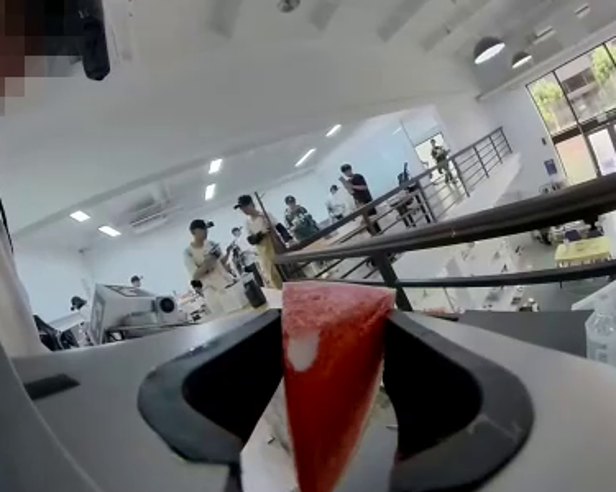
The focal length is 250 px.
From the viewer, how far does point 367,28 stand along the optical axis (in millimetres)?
3114

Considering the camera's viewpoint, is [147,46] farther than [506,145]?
No

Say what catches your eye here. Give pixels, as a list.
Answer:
- watermelon (329,389)

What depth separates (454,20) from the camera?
3.040m

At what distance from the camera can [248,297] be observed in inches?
80.07

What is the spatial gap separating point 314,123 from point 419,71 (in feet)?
9.910

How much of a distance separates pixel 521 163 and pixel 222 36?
7.355 m

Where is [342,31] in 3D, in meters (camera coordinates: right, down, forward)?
(0.482, -3.340, 2.982)

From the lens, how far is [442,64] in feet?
13.984

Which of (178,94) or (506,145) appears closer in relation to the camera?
(178,94)

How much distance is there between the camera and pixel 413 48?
3.775 meters

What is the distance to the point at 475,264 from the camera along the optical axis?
3791 mm

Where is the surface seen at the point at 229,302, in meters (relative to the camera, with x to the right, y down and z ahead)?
(-0.710, 0.522, 2.258)

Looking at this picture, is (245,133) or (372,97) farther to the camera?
(372,97)

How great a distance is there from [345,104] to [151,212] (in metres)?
5.739

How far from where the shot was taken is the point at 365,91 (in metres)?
3.182

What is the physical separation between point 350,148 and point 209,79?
414.5 centimetres

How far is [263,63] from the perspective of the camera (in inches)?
97.56
